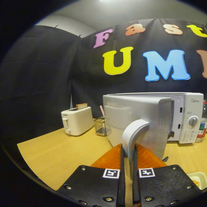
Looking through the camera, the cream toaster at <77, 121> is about 51.6 cm away.
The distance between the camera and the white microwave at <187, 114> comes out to 22.4 cm.
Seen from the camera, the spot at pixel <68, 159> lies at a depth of 29.6 cm.
